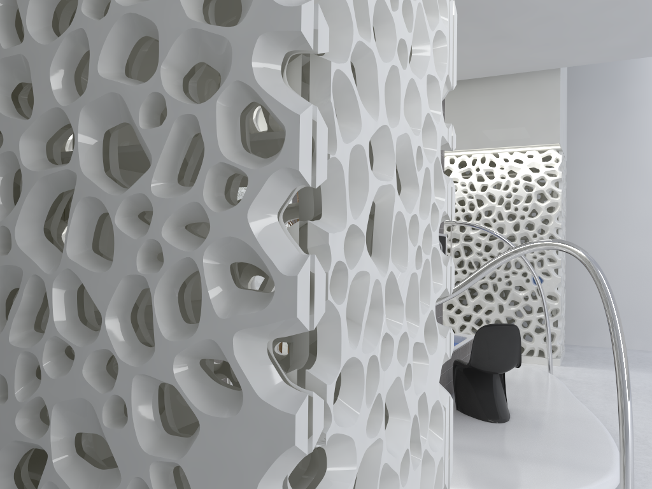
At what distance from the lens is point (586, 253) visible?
2846mm

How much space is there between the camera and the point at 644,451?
4.55 meters

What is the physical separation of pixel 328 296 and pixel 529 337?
32.8ft

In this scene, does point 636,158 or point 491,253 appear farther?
point 636,158

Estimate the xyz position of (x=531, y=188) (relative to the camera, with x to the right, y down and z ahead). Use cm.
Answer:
(341, -94, 937)

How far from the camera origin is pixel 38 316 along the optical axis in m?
1.50

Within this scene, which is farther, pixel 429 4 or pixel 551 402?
pixel 551 402

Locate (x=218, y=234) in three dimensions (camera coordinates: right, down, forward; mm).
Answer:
(-216, -20, 1130)

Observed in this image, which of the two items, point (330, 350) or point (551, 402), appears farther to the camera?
point (551, 402)

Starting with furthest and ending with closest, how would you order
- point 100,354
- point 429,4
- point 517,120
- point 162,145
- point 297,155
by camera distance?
point 517,120, point 429,4, point 100,354, point 162,145, point 297,155

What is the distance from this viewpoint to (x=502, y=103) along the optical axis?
807cm

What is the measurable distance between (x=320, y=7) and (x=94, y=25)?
52cm

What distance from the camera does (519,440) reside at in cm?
430

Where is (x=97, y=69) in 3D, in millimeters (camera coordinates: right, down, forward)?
(-520, -400, 1287)

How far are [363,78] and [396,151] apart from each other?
1.04 ft

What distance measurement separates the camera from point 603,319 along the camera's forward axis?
32.2 feet

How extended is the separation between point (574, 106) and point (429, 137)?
9.35m

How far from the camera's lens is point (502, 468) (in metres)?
3.73

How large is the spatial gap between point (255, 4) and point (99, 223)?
67 cm

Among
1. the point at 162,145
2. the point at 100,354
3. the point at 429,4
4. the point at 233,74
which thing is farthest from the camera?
the point at 429,4

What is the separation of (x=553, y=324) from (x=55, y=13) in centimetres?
815

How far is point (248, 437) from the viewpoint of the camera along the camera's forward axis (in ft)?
3.57

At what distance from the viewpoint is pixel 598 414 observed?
220 inches
